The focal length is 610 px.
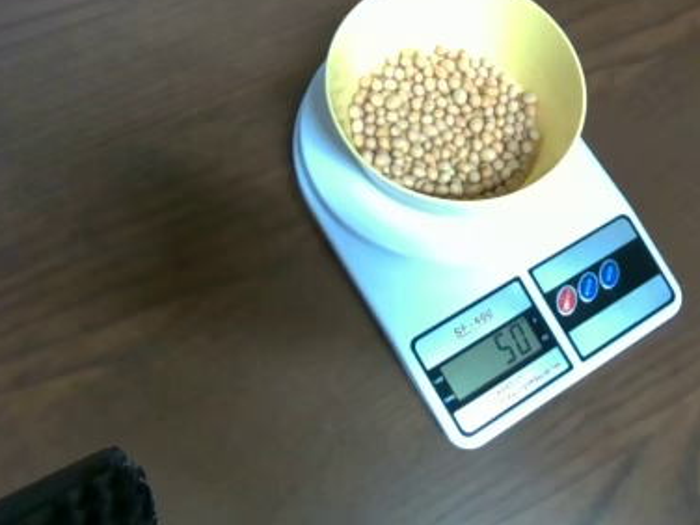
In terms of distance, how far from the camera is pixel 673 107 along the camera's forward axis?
36.2 centimetres

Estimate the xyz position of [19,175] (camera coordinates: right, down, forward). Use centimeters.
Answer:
(-17.3, -4.6, 35.2)

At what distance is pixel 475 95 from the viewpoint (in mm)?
311

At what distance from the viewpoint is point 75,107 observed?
36.5 centimetres

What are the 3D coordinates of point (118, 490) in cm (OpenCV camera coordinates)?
(-3.4, 3.4, 9.5)

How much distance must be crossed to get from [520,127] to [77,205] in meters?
0.24

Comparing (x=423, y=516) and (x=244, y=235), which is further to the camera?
(x=244, y=235)

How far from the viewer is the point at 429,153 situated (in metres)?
0.30

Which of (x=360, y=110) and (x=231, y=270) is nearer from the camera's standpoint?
(x=360, y=110)

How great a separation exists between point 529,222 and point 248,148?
163mm

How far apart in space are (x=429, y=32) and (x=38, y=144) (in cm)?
22.0

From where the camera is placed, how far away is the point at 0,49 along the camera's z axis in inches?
14.82

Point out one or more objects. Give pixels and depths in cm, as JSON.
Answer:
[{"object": "scale", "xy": [397, 289], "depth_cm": 30.3}]

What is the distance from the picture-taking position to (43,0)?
387 millimetres

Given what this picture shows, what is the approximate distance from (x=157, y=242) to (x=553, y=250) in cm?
21.0

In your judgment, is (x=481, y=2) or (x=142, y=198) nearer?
(x=481, y=2)

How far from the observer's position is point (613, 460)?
296mm

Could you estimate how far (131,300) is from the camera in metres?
0.33
